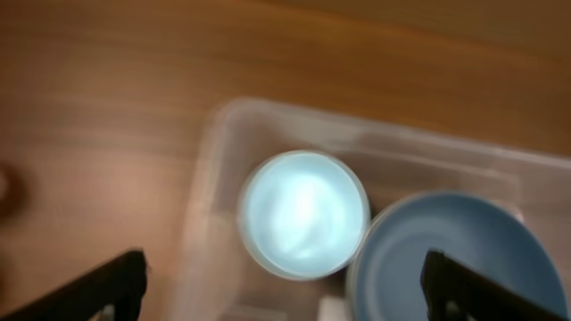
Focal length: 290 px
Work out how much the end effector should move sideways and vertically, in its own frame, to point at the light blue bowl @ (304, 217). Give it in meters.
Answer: Go 0.020 meters to the right and 0.124 meters down.
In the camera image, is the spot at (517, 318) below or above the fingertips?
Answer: The spot at (517, 318) appears below the fingertips in the camera image.
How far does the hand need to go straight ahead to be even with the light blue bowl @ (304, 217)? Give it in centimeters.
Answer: Looks like 19.0 centimeters.
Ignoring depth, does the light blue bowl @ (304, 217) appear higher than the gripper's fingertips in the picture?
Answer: Yes.
